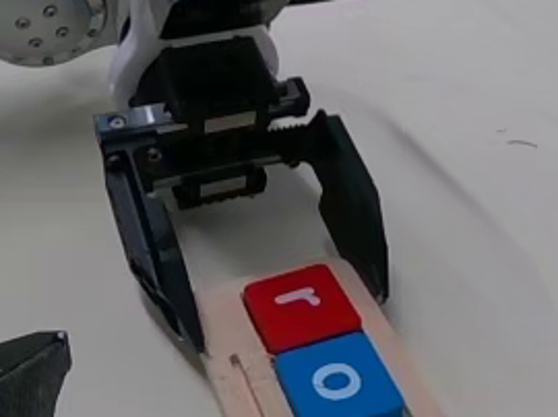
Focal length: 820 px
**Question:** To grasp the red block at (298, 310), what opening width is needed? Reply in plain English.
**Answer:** The width across the red block at (298, 310) works out to 3.3 cm.

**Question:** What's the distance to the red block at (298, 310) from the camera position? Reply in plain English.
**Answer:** The distance between the lens and the red block at (298, 310) is 27.0 cm.

